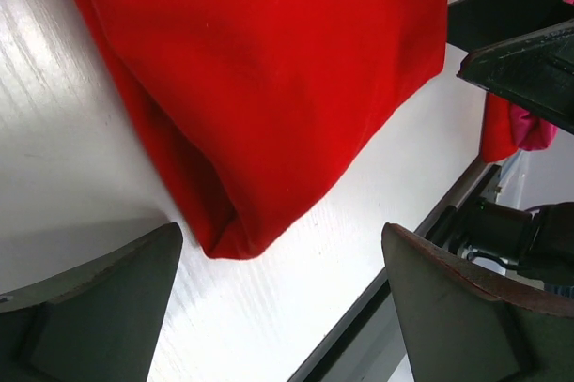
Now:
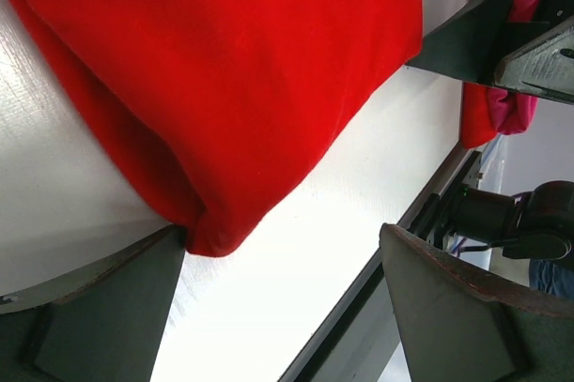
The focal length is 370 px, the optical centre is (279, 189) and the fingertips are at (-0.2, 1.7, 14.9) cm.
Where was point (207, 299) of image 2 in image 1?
[228, 299]
